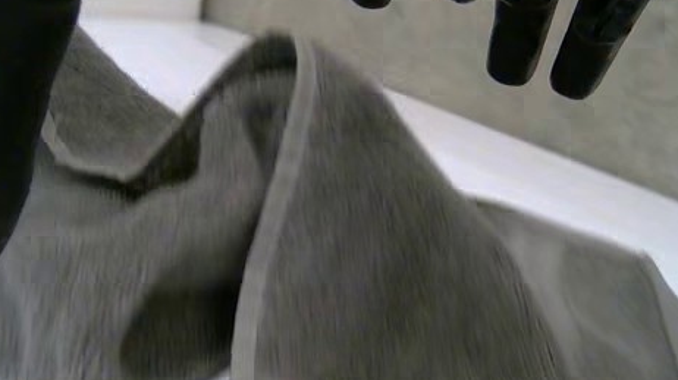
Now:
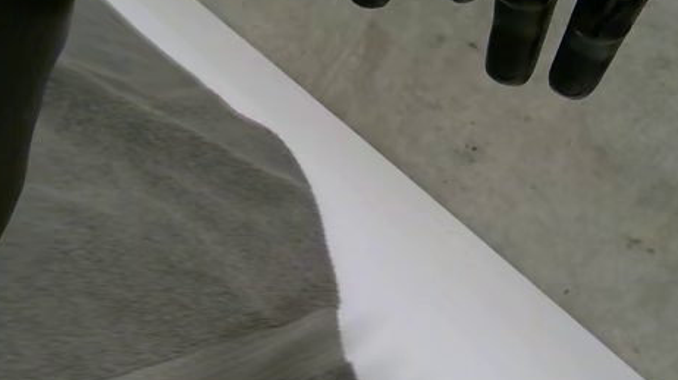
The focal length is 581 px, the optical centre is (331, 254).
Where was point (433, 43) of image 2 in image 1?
[653, 32]
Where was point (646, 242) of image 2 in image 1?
out of view
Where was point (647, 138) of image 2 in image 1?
out of view
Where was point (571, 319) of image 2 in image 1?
out of view
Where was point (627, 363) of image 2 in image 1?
out of view
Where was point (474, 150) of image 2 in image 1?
out of view
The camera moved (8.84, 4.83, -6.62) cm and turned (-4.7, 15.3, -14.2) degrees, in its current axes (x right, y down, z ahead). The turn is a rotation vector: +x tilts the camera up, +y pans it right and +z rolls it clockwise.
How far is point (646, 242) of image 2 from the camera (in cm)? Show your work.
Match in image 1: out of view, so can't triangulate
Depth by eye ≈ 61.6 cm
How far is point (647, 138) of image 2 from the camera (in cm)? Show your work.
Match in image 1: out of view, so can't triangulate
Depth by eye ≈ 59.7 cm
